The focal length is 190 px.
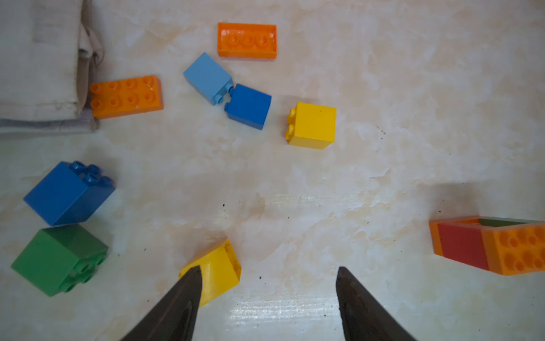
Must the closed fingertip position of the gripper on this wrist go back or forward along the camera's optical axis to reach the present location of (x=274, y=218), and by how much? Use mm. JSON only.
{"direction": "forward", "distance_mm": 101}

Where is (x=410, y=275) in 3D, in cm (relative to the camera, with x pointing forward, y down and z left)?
(19.8, 10.6, -14.8)

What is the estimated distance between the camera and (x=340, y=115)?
217 millimetres

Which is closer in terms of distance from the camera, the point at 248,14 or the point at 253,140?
the point at 253,140

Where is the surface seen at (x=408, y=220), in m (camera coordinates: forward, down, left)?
(0.206, 0.055, -0.152)

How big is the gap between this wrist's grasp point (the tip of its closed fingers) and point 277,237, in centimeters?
10.0

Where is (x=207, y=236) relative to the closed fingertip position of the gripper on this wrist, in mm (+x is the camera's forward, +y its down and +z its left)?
(93, 14, 60)

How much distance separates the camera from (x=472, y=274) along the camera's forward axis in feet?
0.667

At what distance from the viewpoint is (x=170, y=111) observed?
0.203 m

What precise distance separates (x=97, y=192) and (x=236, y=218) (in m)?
0.126

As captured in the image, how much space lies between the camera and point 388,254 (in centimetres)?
20.0

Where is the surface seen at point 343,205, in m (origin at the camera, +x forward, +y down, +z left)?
(0.203, 0.039, -0.079)

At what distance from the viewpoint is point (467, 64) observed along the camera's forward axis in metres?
0.239

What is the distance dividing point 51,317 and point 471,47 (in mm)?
533

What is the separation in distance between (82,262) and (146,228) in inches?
1.88

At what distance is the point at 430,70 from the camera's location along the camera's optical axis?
234 millimetres

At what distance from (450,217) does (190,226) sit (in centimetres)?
27.9

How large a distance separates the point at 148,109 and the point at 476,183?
1.214 feet

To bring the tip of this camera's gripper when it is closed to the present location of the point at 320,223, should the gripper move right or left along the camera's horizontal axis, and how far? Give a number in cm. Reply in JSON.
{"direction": "right", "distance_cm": 5.4}

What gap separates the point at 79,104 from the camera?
6.35 inches

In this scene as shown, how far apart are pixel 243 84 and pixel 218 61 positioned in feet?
0.122

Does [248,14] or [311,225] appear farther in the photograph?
[248,14]

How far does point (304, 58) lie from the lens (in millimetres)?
223

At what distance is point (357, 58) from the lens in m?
0.228

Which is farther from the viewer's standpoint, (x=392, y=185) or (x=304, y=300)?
(x=392, y=185)
